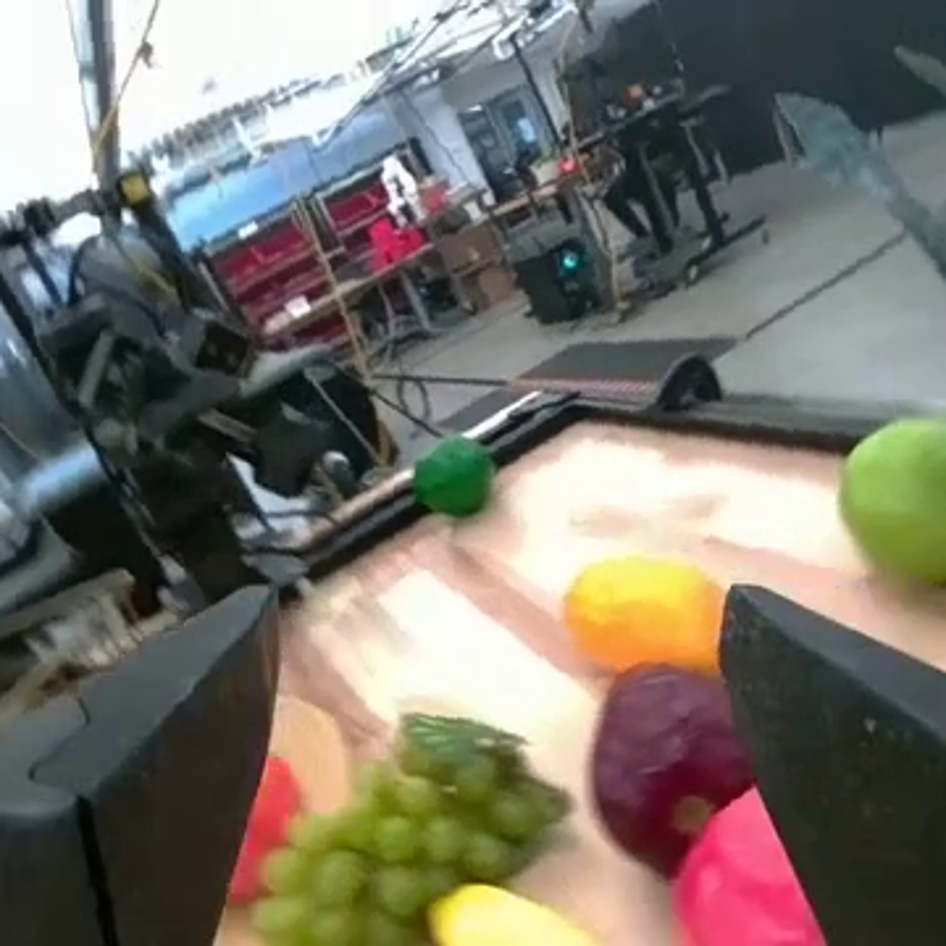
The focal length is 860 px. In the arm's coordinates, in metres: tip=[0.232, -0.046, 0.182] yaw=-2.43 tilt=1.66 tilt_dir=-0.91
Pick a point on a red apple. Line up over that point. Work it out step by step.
Red apple: at (668, 758)
Going straight down, the gripper lands: below the image
Error right in the image: about 0.003 m
Error up in the image: about 0.148 m
Image right, in the arm's axes = (cos(yaw), sin(yaw)) = (cos(-2.43), sin(-2.43)) = (-0.757, -0.653)
Image up, in the arm's axes = (-sin(yaw), cos(yaw)) = (0.653, -0.757)
Move = error right * image right + error up * image up = 0.003 * (-0.757, -0.653) + 0.148 * (0.653, -0.757) = (0.094, -0.114) m
Target = tip + move = (0.232, -0.046) + (0.094, -0.114) = (0.326, -0.160) m
Length of the move = sqrt(0.094^2 + (-0.114)^2) = 0.148 m
Lined up before moving (within 0.02 m)? 0.148 >= 0.02, so no
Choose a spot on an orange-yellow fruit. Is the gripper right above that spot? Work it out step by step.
Orange-yellow fruit: at (645, 603)
Going straight down, the gripper lands: below the image
Error right in the image: about 0.023 m
Error up in the image: about 0.263 m
Image right, in the arm's axes = (cos(yaw), sin(yaw)) = (cos(-2.43), sin(-2.43)) = (-0.757, -0.653)
Image up, in the arm's axes = (-sin(yaw), cos(yaw)) = (0.653, -0.757)
Move = error right * image right + error up * image up = 0.023 * (-0.757, -0.653) + 0.263 * (0.653, -0.757) = (0.154, -0.214) m
Target = tip + move = (0.232, -0.046) + (0.154, -0.214) = (0.386, -0.260) m
Length of the move = sqrt(0.154^2 + (-0.214)^2) = 0.264 m
Lined up (within 0.02 m)? 0.264 >= 0.02, so no
